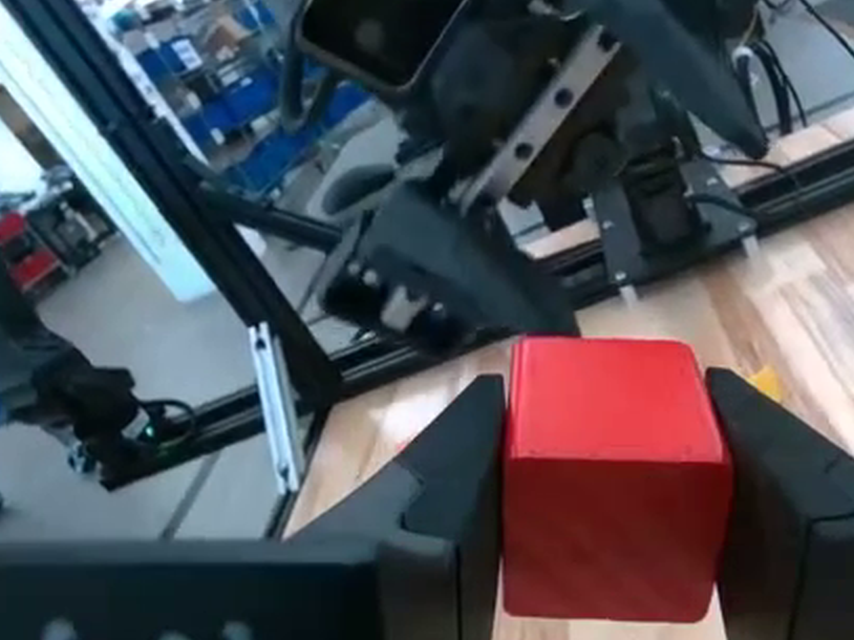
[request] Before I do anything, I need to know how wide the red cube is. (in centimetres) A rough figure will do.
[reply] 3 centimetres.
